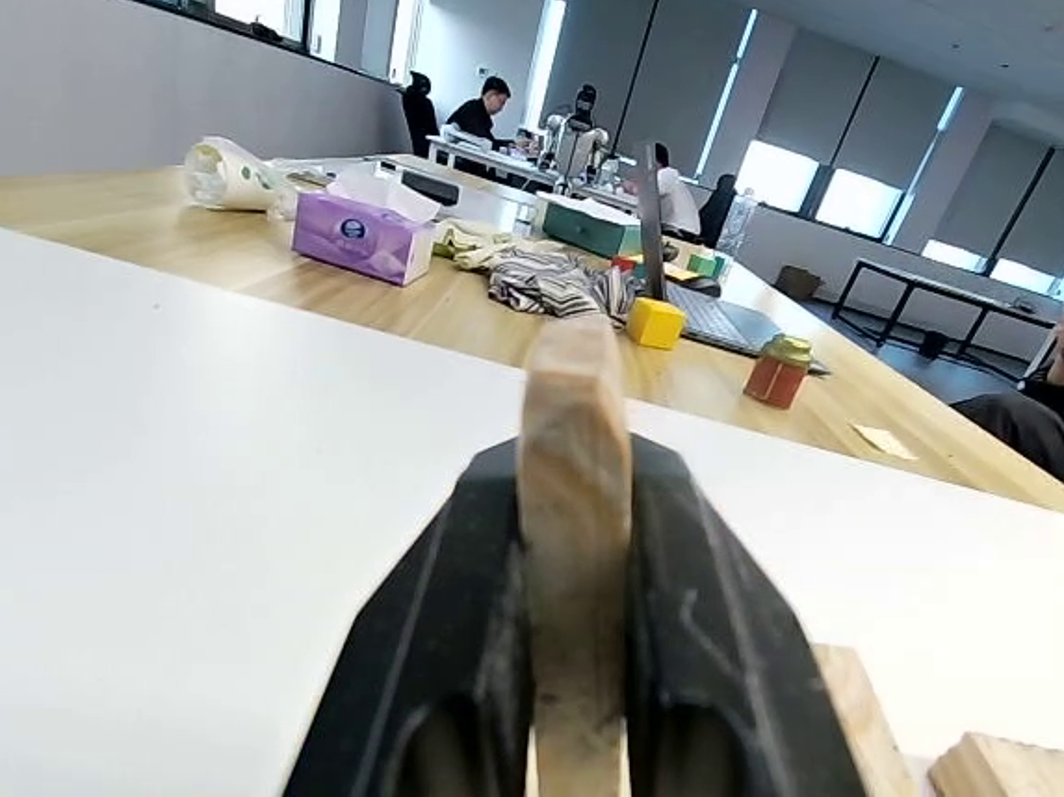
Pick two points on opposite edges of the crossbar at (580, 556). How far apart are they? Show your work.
Actual size ≈ 1.2 cm
Endpoints: (524, 556), (626, 556)
Size in the image = 626 - 524 = 102 px
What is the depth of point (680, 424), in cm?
43.9
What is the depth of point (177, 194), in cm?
61.9
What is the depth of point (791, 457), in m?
0.443
